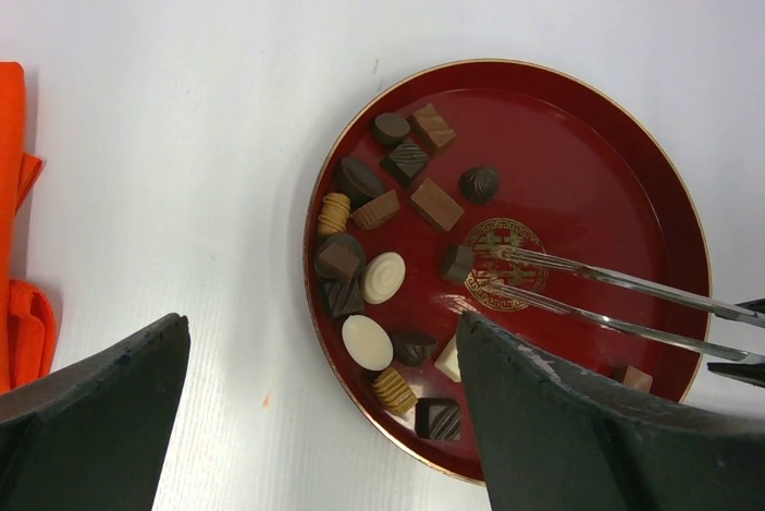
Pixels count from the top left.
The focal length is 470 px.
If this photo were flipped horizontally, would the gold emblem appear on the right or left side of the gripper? left
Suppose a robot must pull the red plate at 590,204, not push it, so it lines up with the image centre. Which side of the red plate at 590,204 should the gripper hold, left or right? left
